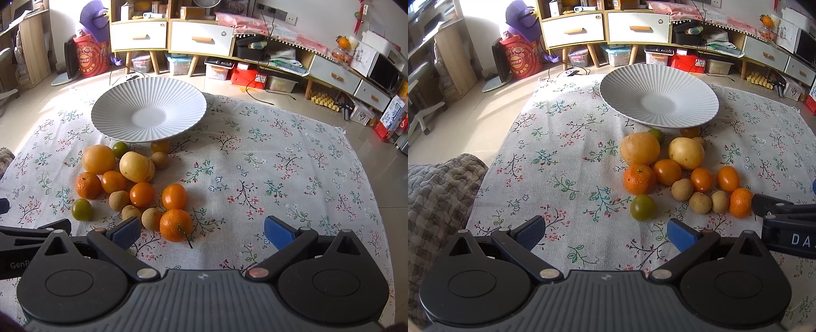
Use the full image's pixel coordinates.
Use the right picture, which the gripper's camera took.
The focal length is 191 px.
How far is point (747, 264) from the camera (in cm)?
5.4
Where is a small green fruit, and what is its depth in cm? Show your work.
Location: (643, 207)
Endpoints: (629, 207), (657, 207)
Size in pixels = 657 − 629 = 28 px
Real size ≈ 2.8 cm
Distance = focal length × real size ÷ size in pixels = 191 × 2.8 ÷ 28 = 19.1 cm
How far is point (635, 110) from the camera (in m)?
0.279
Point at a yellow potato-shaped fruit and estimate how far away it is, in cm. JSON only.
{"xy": [686, 152], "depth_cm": 20.9}
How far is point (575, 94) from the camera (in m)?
0.337
